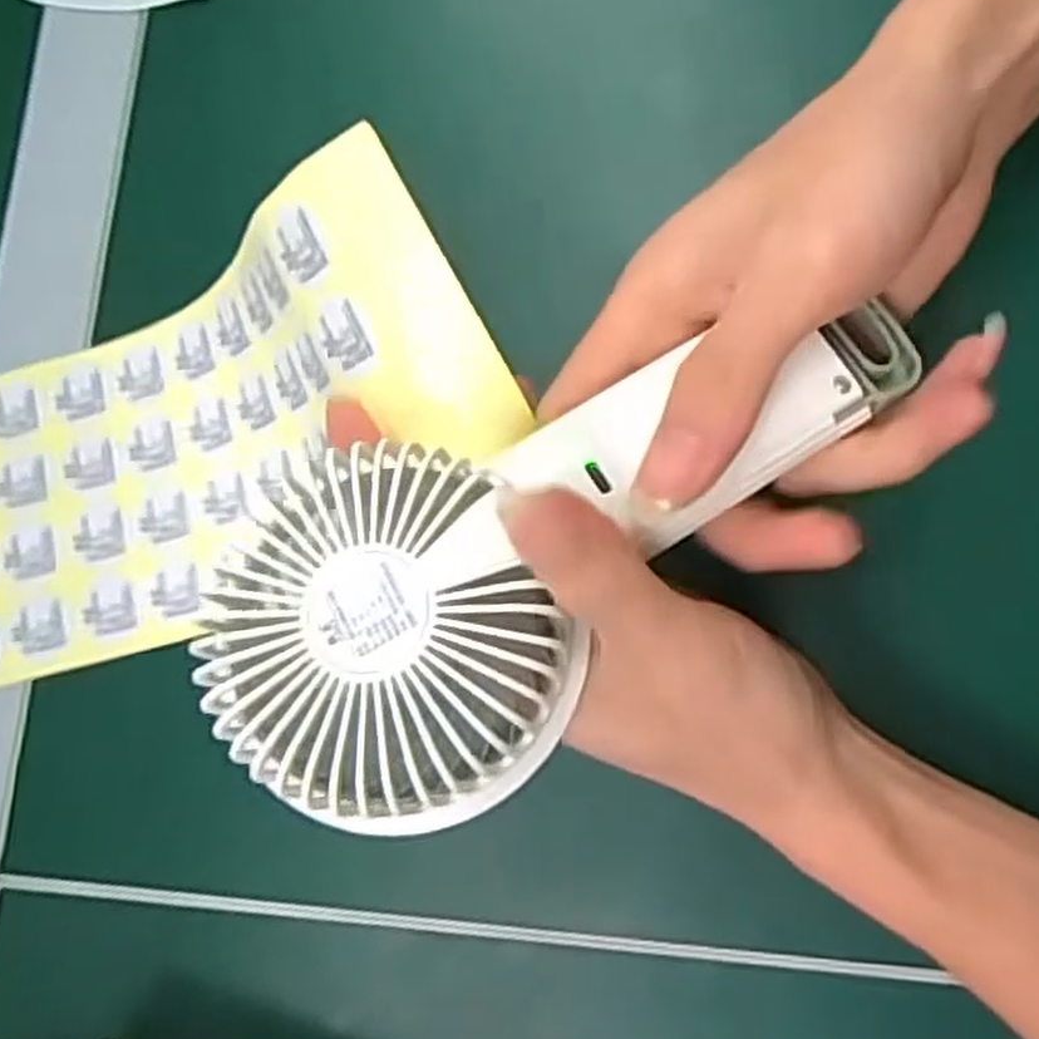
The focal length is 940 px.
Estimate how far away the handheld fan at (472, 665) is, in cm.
22.4
